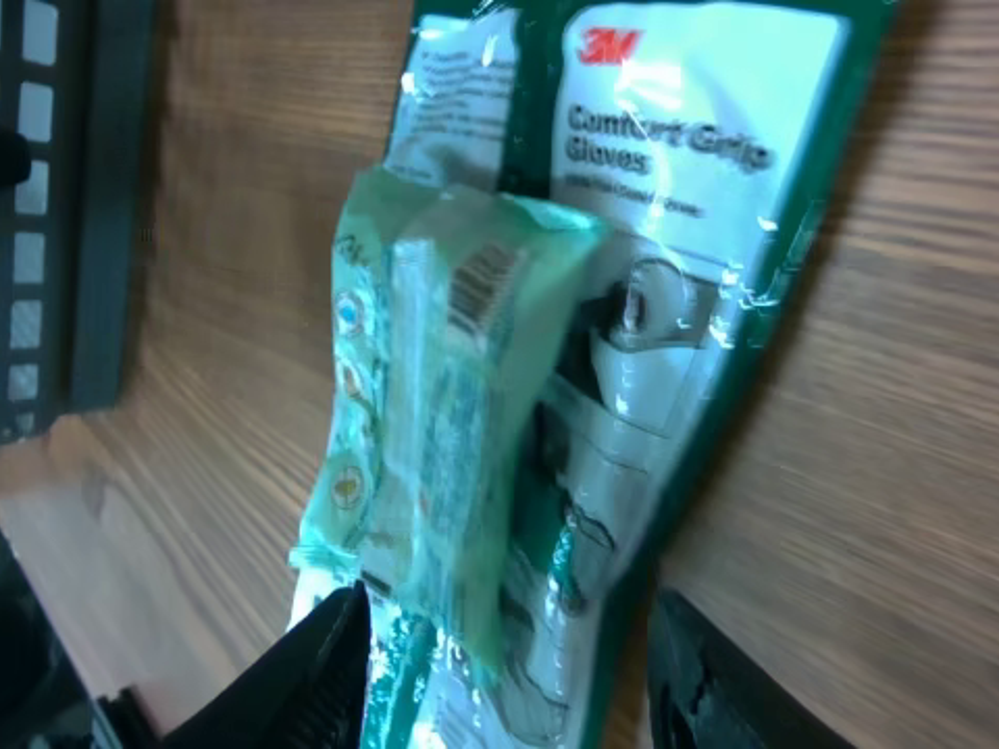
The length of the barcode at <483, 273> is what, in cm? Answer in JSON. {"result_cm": 2.1}
